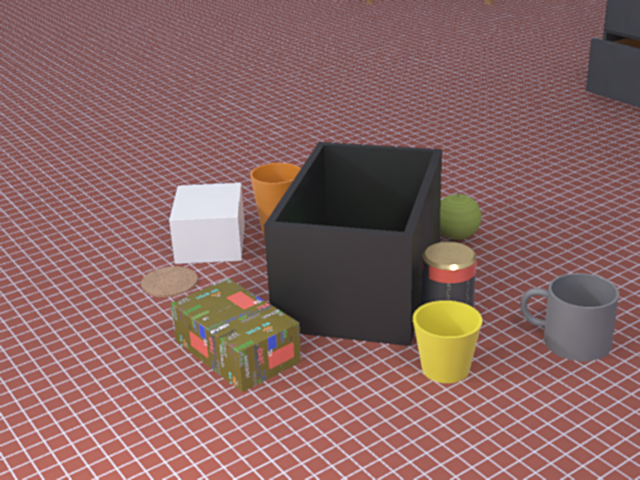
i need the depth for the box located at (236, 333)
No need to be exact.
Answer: 1.2m
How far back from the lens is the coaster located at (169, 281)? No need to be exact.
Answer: 1.4m
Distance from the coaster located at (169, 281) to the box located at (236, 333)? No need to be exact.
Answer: 0.3m
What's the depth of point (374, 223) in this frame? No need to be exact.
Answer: 1.5m
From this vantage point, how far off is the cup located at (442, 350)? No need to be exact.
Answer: 1.2m
